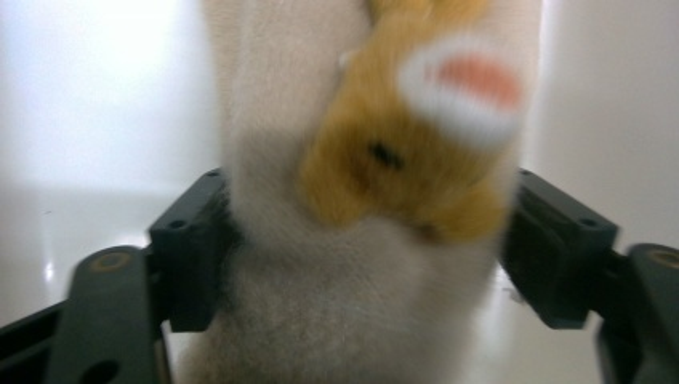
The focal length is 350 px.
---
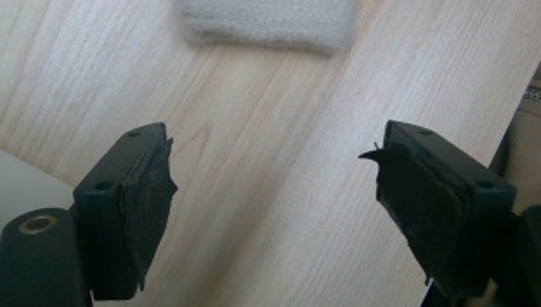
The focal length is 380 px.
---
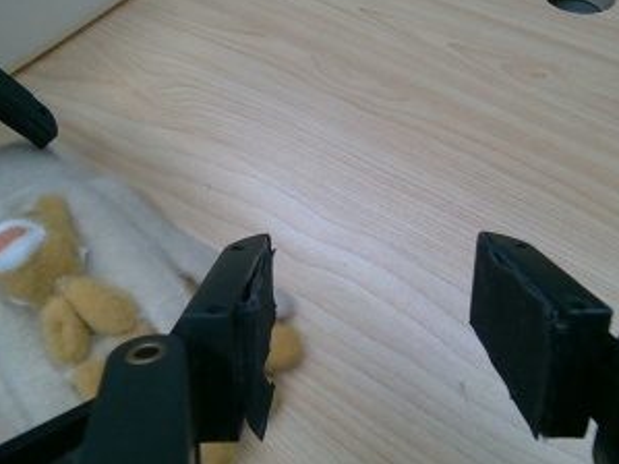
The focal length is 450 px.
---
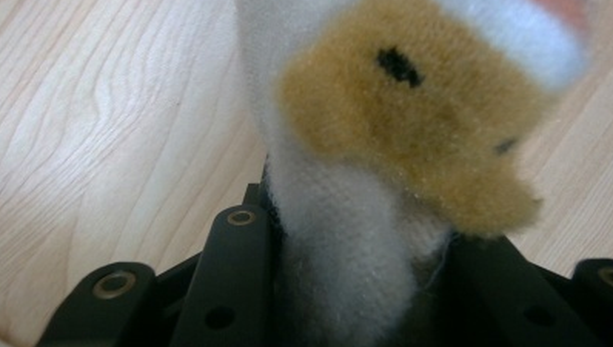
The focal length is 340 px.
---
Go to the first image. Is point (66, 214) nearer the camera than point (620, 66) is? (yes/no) yes
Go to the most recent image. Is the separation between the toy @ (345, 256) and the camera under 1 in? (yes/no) no
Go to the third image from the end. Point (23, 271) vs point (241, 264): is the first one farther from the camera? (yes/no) no
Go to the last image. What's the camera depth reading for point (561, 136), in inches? The range from the camera to point (561, 136) is 7.1 in.
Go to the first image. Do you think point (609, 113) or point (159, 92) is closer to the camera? Of point (159, 92) and point (609, 113), the one nearer the lens is point (159, 92).
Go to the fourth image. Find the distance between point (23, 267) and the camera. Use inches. Measured from the camera, point (23, 267) is 6.0 in away.
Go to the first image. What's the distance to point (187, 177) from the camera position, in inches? Point (187, 177) has a depth from the camera of 4.4 in.
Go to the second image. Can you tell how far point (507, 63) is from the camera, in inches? The distance between the lens and point (507, 63) is 7.5 in.
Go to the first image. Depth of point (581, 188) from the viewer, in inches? The estimated depth of point (581, 188) from the camera is 6.3 in.
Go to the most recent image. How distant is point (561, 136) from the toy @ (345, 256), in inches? Point (561, 136) lies at a distance from the toy @ (345, 256) of about 7.0 in.
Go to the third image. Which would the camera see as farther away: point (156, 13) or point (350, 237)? In terms of distance to the camera, between point (156, 13) and point (350, 237) the larger belongs to point (156, 13).
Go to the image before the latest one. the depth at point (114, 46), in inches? By my estimate, point (114, 46) is 13.3 in from the camera.
